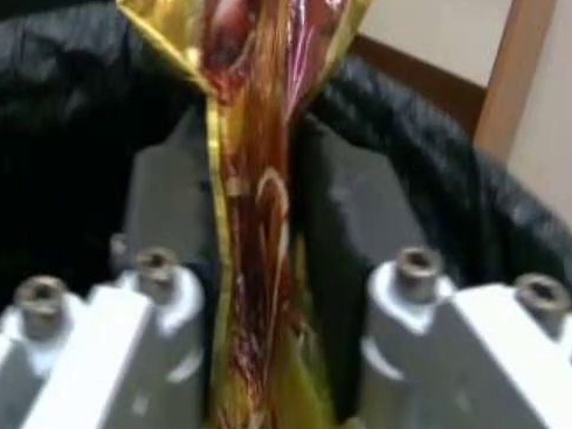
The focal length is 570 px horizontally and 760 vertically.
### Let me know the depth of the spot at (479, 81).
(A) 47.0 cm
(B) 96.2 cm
B

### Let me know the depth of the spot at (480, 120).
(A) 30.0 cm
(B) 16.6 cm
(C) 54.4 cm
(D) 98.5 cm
D

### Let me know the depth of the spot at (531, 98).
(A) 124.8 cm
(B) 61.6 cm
A

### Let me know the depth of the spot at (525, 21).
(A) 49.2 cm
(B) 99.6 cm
B

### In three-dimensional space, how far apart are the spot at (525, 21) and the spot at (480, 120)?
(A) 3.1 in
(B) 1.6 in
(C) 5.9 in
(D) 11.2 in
C

